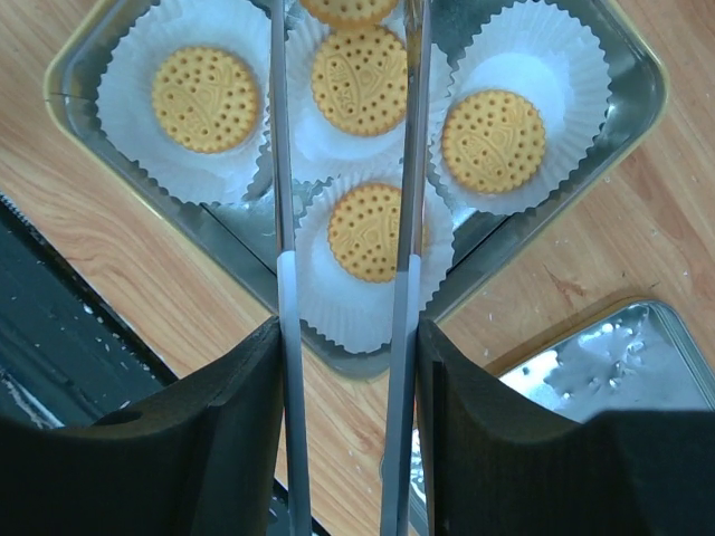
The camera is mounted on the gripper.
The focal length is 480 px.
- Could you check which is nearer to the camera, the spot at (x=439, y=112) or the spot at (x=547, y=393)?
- The spot at (x=439, y=112), by the look of it.
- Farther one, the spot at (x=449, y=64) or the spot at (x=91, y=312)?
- the spot at (x=91, y=312)
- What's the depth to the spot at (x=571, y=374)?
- It's 10.6 in away.
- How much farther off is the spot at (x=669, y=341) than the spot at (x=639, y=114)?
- About 2.4 in further away.
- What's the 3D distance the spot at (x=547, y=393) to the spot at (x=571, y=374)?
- I'd say 0.7 in.
